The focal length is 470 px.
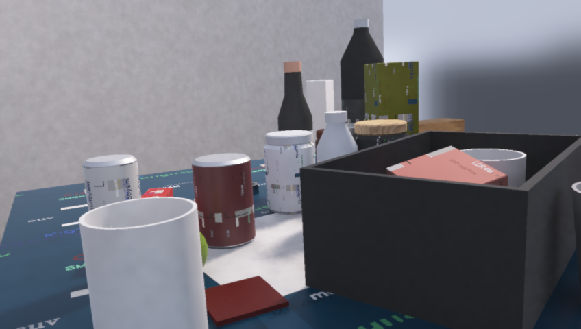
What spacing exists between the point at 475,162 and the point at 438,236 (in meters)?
0.14

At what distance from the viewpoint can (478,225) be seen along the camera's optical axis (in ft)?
1.16

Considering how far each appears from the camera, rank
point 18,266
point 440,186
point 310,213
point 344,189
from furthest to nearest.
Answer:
point 18,266 → point 310,213 → point 344,189 → point 440,186

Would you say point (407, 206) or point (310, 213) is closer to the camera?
point (407, 206)

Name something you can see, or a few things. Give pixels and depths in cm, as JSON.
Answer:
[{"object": "tile", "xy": [242, 300], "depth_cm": 44.0}, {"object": "mug", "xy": [144, 264], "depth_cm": 32.9}, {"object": "can", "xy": [224, 199], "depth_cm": 57.4}, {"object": "jar", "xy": [286, 168], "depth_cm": 70.5}]

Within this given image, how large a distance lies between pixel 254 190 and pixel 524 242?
572mm

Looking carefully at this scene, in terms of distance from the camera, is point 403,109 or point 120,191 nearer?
point 120,191

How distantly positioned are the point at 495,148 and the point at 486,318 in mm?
314

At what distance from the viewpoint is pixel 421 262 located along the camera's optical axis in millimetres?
390

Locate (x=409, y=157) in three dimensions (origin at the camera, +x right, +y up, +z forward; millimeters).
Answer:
(156, 9, 624)

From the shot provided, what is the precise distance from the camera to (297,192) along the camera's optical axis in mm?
711

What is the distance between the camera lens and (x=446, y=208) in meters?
0.37

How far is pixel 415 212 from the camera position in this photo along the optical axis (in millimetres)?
386

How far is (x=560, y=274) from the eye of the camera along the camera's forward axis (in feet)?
1.52

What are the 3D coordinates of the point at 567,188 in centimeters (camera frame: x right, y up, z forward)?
(26.7, -2.3, 45.8)

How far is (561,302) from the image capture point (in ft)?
1.37

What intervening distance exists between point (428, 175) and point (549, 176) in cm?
11.7

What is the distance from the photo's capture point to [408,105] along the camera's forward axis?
748 millimetres
